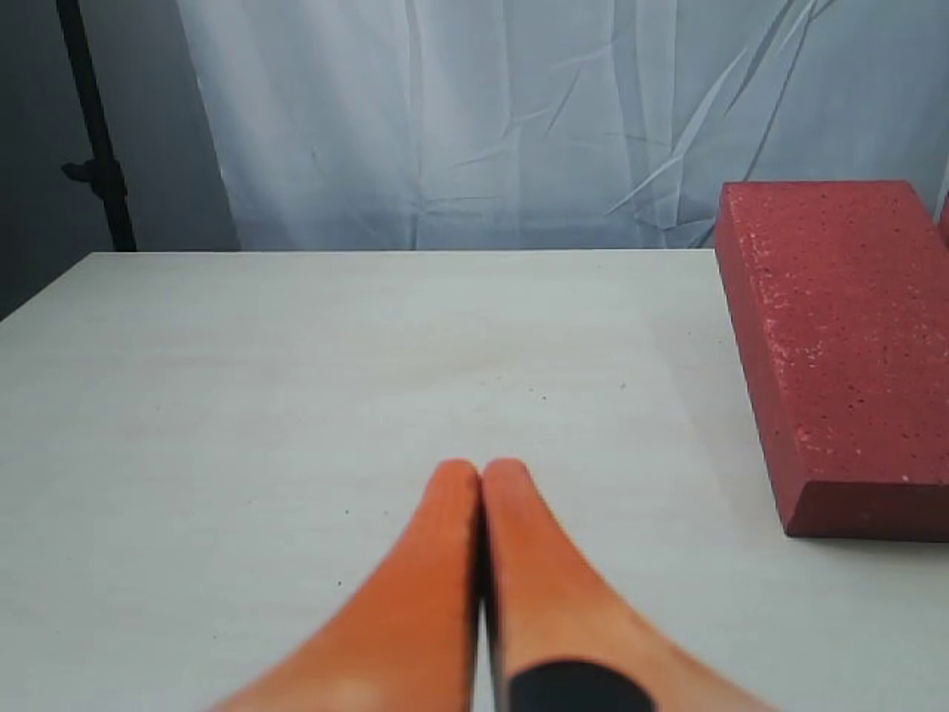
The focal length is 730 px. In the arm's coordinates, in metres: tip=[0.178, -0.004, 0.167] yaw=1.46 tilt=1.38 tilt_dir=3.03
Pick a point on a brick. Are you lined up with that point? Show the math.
Brick: at (835, 267)
Where the gripper would land, going straight down: below the picture
Error right in the picture: about 0.213 m
Error up in the picture: about 0.301 m
Picture right, in the arm's axes = (cos(yaw), sin(yaw)) = (cos(1.46), sin(1.46)) = (0.111, 0.994)
Picture up, in the arm's axes = (-sin(yaw), cos(yaw)) = (-0.994, 0.111)
Move = error right * picture right + error up * picture up = 0.213 * (0.111, 0.994) + 0.301 * (-0.994, 0.111) = (-0.276, 0.245) m
New position = tip + move = (0.178, -0.004) + (-0.276, 0.245) = (-0.098, 0.241) m
Distance to move = sqrt((-0.276)^2 + 0.245^2) = 0.369 m
Lined up (within 0.02 m)? 0.369 >= 0.02, so no
